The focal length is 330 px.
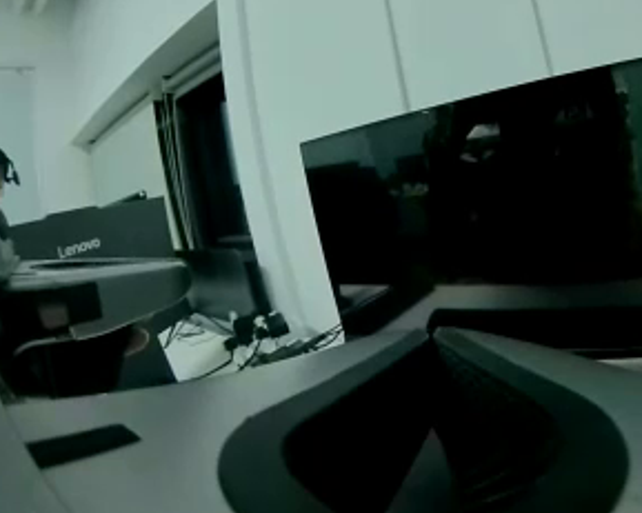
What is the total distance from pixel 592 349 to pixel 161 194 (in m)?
1.893

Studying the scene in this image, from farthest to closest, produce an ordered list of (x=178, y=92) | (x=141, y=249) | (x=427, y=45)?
(x=178, y=92), (x=141, y=249), (x=427, y=45)

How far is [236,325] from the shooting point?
985 millimetres

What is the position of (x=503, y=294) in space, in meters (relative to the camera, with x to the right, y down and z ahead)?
(0.231, 0.060, 0.403)

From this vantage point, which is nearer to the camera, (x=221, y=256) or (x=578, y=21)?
(x=578, y=21)

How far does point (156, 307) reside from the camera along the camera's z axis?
0.758 feet

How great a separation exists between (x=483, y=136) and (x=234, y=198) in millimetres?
1359

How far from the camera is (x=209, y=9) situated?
0.971 m

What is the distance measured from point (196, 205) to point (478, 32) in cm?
155.1

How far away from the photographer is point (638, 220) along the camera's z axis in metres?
0.256

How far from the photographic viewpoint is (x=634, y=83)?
208 millimetres

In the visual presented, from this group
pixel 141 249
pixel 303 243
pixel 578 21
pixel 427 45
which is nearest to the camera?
pixel 578 21

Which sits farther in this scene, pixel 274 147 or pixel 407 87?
pixel 274 147

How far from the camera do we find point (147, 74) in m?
1.430

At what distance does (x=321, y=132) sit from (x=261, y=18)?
0.395 metres

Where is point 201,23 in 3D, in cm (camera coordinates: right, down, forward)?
(-48.6, -77.8, 105.0)

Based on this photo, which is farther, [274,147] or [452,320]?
[274,147]

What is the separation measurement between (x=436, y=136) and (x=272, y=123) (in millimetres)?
616

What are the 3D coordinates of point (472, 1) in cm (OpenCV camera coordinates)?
(25.6, -47.7, 46.2)

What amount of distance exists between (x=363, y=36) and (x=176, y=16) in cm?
88.9

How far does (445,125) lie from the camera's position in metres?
0.377

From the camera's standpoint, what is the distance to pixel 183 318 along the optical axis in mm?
1318

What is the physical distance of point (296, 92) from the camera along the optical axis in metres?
0.808
